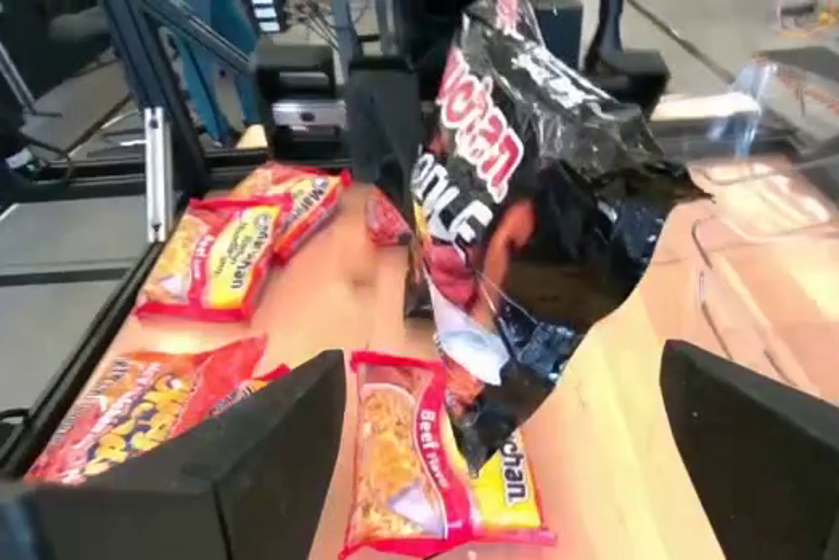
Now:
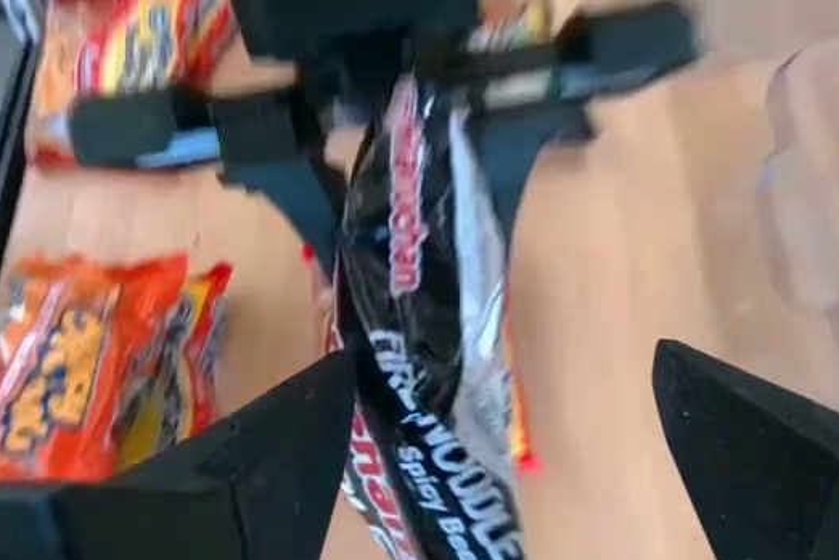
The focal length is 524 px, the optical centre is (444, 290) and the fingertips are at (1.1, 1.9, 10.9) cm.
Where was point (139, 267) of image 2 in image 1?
[227, 348]
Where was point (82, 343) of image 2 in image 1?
[171, 397]
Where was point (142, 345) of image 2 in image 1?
[222, 396]
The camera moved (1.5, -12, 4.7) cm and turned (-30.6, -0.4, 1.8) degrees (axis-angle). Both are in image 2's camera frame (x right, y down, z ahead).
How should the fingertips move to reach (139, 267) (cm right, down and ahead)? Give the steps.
Same point in image 1: (227, 348)
Lens distortion: small
Corrected for the turn = (227, 348) rotated by (30.6, 0.4, -1.8) degrees = (210, 62)
Shift in y = 62 − 267 = -205 px
Pixels from centre = 62 − 290 = -228 px
Depth = (focal length × move down − pixels from centre × move ahead) ÷ shift = (524 × (-12) − (-228) × 4.7) ÷ (-205) = (-6288 − (-1071.6)) ÷ (-205) = -5216.4 ÷ (-205) = 25.4 cm
Right of the camera ≈ -14.9 cm
Down from the camera ≈ -1.1 cm
Offset = (right, down, depth) − fingertips = (-14.9, -1.1, 25.4) − (1.1, 1.9, 10.9) = (-16.0, -3.0, 14.5) cm
If I closed now, would that point be between the fingertips? no
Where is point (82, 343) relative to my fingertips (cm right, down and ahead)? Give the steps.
Same point in image 1: (171, 397)
Lens distortion: small
Corrected for the turn = (171, 397) rotated by (30.6, 0.4, -1.8) degrees = (166, 118)
Shift in y = 118 − 343 = -225 px
Pixels from centre = 118 − 290 = -172 px
Depth = (focal length × move down − pixels from centre × move ahead) ÷ shift = (524 × (-12) − (-172) × 4.7) ÷ (-225) = (-6288 − (-808.4)) ÷ (-225) = -5479.6 ÷ (-225) = 24.4 cm
Right of the camera ≈ -17.1 cm
Down from the camera ≈ 2.5 cm
Offset = (right, down, depth) − fingertips = (-17.1, 2.5, 24.4) − (1.1, 1.9, 10.9) = (-18.2, 0.6, 13.5) cm
If I closed now, would that point be between the fingertips? no
